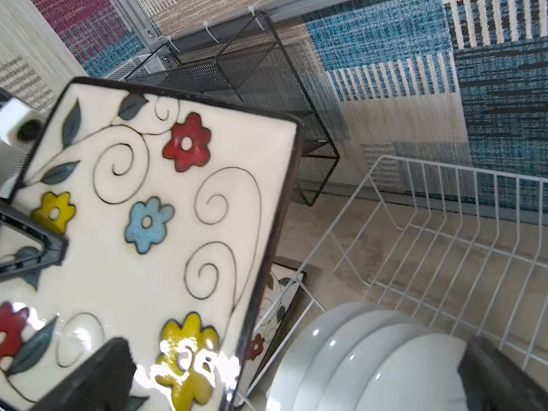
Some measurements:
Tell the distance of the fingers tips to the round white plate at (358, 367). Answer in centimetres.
22.0 centimetres in a straight line.

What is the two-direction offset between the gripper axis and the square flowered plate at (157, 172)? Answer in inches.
The gripper should go 3.8 inches to the left and 0.9 inches down.

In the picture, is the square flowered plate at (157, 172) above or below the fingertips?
In the picture, the square flowered plate at (157, 172) is above the fingertips.

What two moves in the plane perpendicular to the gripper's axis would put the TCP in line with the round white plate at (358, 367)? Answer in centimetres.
In the gripper's frame, pointing the fingers straight at the round white plate at (358, 367) calls for a shift of 5.3 centimetres to the right and 17.7 centimetres down.

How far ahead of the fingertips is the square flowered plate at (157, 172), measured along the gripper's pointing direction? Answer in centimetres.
Around 15.1 centimetres forward.

